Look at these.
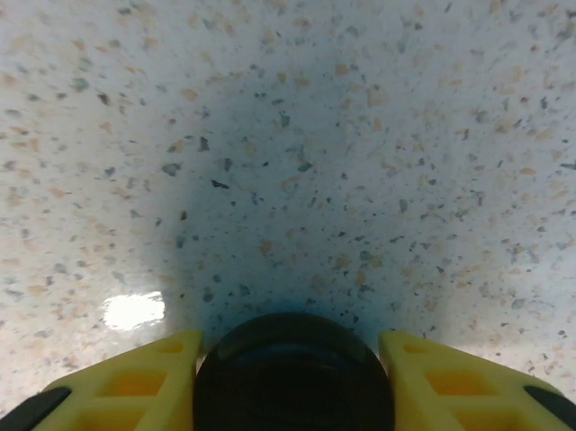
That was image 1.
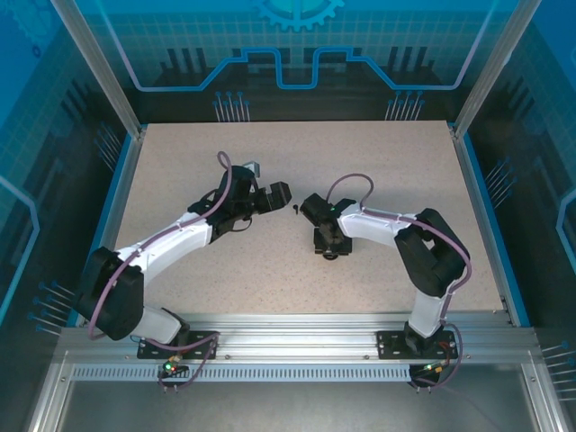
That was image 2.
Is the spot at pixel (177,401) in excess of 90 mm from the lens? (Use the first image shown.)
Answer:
no
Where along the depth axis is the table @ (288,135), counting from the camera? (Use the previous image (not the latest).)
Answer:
82 mm
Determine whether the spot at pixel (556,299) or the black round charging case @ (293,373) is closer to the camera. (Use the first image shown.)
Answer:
the black round charging case @ (293,373)
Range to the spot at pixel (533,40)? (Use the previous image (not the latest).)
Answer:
77 mm
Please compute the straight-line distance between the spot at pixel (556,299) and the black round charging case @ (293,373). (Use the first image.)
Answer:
76 mm
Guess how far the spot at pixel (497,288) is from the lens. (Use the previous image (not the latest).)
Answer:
94 mm
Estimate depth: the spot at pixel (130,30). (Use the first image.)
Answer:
75 mm
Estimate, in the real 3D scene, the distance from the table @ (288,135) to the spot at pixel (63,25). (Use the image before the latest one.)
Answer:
54 mm
